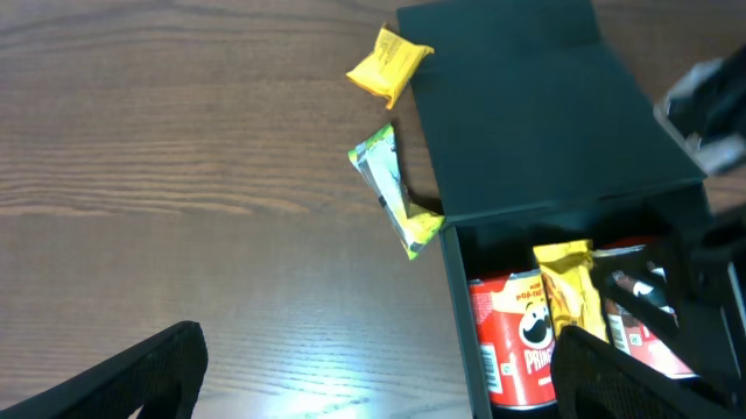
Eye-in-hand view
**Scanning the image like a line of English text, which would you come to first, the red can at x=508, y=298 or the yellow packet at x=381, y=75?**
The yellow packet

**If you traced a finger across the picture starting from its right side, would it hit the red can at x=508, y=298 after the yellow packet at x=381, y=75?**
No

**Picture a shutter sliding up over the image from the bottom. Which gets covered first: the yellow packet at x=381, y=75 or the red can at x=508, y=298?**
The red can

